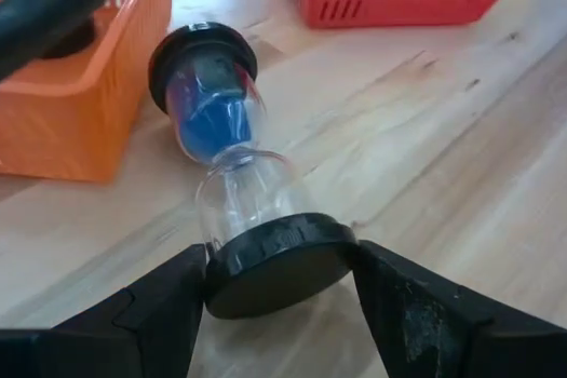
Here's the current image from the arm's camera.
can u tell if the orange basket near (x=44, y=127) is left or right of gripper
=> left
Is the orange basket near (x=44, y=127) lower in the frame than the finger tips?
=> no
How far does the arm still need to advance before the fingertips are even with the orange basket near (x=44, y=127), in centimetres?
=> 1.8 cm
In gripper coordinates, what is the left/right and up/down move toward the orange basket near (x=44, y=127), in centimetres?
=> left 7.8 cm / up 3.8 cm
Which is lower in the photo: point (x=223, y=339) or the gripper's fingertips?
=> point (x=223, y=339)
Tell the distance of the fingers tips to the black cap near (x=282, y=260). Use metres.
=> 0.019 m
